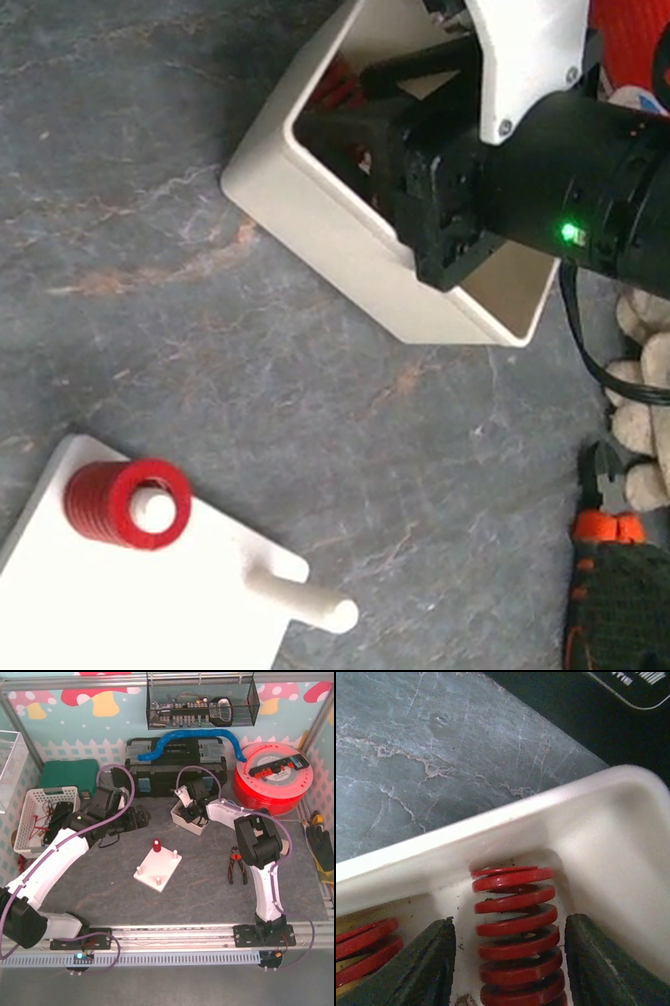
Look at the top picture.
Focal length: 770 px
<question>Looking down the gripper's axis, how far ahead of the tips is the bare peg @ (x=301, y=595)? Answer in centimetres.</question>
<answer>15.4 cm</answer>
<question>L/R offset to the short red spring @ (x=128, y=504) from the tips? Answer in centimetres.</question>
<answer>3.3 cm left</answer>
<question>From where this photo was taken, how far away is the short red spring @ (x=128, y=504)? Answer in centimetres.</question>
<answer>25.1 cm</answer>
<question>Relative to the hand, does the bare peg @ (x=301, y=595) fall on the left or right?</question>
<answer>Right</answer>
